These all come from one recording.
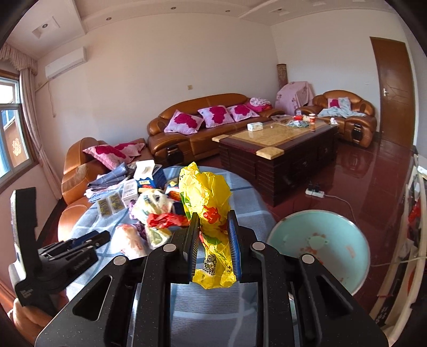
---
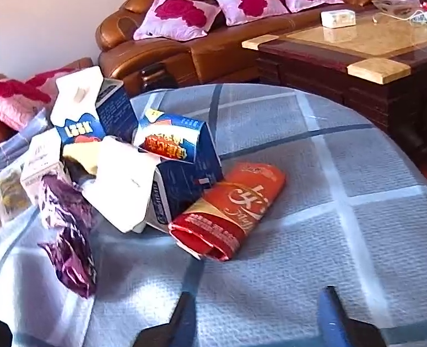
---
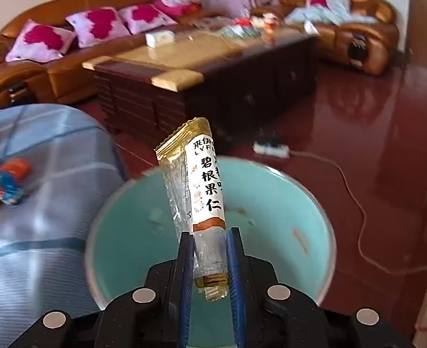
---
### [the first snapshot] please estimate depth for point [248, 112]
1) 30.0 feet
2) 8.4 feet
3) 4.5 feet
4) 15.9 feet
2)

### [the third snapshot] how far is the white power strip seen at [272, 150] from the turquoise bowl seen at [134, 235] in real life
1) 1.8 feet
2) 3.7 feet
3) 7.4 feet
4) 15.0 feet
2)

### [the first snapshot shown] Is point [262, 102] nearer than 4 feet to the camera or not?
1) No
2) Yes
1)

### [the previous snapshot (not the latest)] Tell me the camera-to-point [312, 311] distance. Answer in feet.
0.5 feet

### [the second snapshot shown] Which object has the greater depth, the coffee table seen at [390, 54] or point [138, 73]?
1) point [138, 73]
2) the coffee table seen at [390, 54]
1)

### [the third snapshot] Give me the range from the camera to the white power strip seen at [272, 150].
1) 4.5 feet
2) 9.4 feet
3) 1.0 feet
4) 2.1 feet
1)

